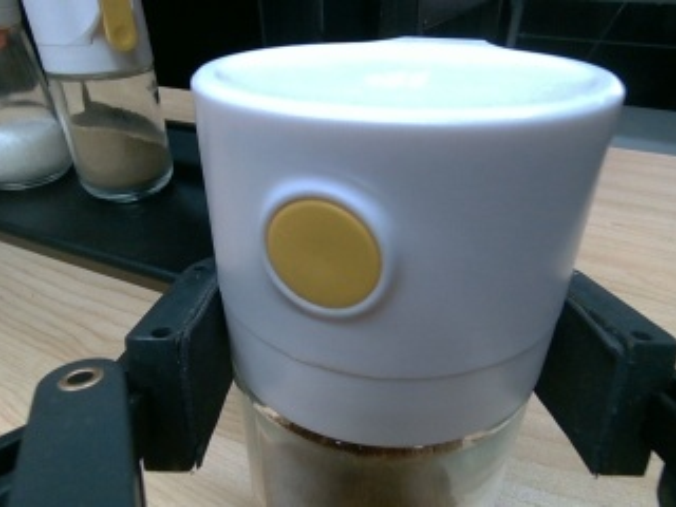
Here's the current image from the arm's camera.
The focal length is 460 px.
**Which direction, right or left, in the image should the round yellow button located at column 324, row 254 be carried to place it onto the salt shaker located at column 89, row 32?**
left

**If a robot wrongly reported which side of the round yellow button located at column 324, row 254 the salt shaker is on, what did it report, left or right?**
right

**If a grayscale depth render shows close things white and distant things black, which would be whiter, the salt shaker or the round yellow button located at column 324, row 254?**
the round yellow button

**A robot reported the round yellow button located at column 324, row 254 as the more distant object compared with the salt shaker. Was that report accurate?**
no

